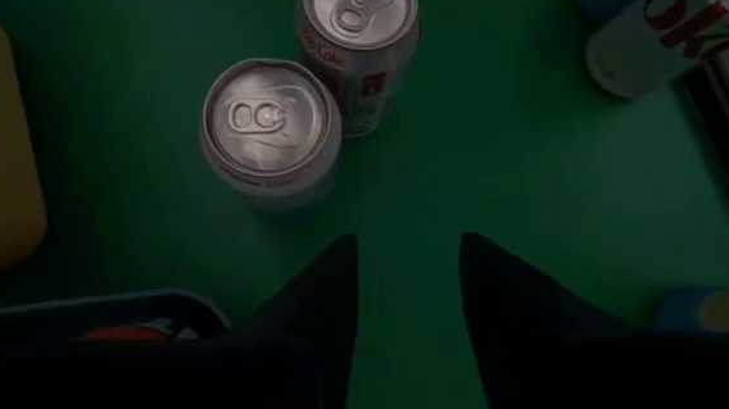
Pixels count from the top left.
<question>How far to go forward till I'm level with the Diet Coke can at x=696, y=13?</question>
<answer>17.3cm.</answer>
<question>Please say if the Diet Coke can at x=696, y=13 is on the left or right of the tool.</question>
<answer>Right.</answer>
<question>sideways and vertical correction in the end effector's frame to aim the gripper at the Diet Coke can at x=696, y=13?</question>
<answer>19.5cm to the right and 6.3cm up.</answer>
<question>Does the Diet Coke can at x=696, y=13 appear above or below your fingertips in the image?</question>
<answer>Above.</answer>
